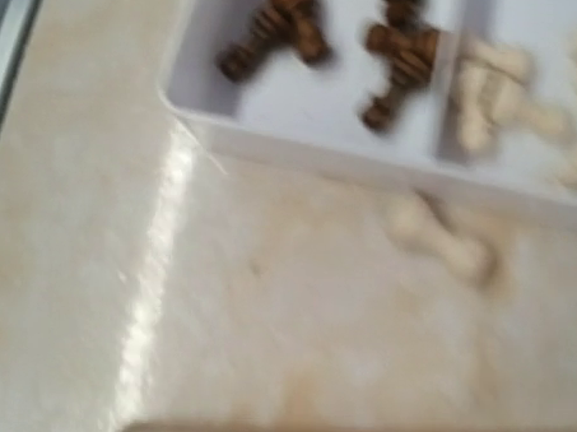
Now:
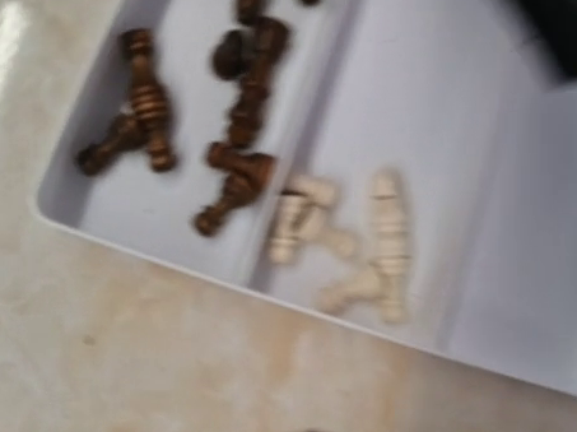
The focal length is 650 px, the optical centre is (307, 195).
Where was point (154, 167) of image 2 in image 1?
[307, 60]
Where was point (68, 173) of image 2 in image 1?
[209, 79]
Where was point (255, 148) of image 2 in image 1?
[420, 24]
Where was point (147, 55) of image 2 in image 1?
out of view
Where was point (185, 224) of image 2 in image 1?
[353, 118]
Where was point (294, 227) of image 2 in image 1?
[485, 106]
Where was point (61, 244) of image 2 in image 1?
[214, 163]
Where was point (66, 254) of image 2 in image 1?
[221, 173]
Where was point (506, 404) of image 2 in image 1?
out of view
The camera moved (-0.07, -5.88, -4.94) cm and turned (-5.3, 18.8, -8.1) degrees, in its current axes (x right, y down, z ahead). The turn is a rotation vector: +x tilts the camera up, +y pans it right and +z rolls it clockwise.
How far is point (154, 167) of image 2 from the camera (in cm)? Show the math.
Match in image 1: (307, 60)
Lens distortion: small
Without the rotation = (307, 60) rotated by (5.3, -18.8, 8.1) degrees = (109, -28)
Shift in y = -28 - 167 = -195 px
Pixels from centre = -28 - 195 = -223 px
Depth = (focal length * move down - pixels from centre * move ahead) / shift = (650 * (-5.88) - (-223) * (-4.94)) / (-195) = (-3822 - 1101.62) / (-195) = -4923.62 / (-195) = 25.2 cm
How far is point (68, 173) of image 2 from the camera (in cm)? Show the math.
Match in image 1: (209, 79)
Lens distortion: too large to triangulate
Depth: about 24.2 cm
